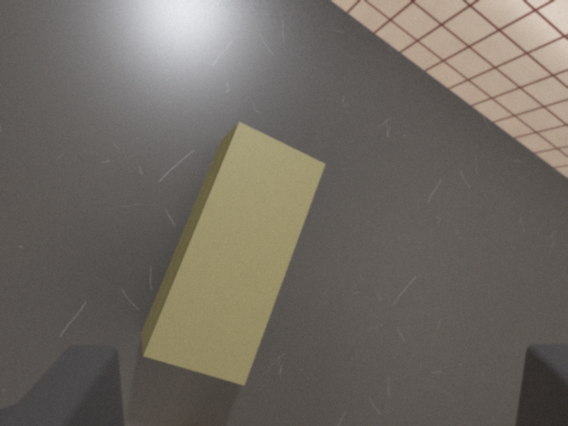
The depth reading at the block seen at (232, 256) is 20.4 centimeters.
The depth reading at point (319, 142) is 27.3 centimeters.
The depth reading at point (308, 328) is 26.5 centimeters.
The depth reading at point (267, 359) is 25.5 centimeters.
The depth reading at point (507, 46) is 45.0 centimeters.
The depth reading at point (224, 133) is 25.2 centimeters.
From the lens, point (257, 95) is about 26.0 centimeters away.
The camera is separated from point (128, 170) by 23.3 centimeters.
